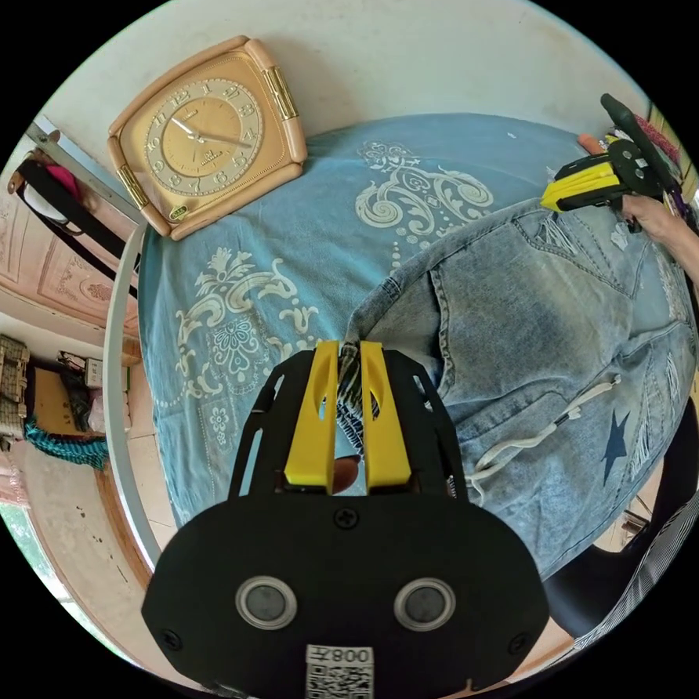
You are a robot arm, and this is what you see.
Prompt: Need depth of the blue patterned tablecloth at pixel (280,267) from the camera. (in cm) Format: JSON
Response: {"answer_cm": 32.2}

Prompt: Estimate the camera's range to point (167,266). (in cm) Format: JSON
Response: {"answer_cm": 37.9}

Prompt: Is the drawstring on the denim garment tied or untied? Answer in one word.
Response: Untied

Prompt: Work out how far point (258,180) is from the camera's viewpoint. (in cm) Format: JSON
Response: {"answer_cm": 35.5}

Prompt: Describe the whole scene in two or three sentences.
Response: A wide fisheye view looks down on a surface covered with a blue cloth with pale scroll patterns, where a pair of faded denim trousers is spread out. Two black grippers with yellow jaws are near the denim, one in the foreground and one held by a hand at the right. A clock with a gold-toned face sits at the upper left, and various household items are visible beyond the left edge.

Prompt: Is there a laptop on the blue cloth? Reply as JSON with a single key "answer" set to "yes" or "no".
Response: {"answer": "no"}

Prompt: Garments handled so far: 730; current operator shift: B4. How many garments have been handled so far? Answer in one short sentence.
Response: So far, 730 garments have been handled.

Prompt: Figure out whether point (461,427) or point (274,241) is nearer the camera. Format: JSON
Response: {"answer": "point (461,427)"}

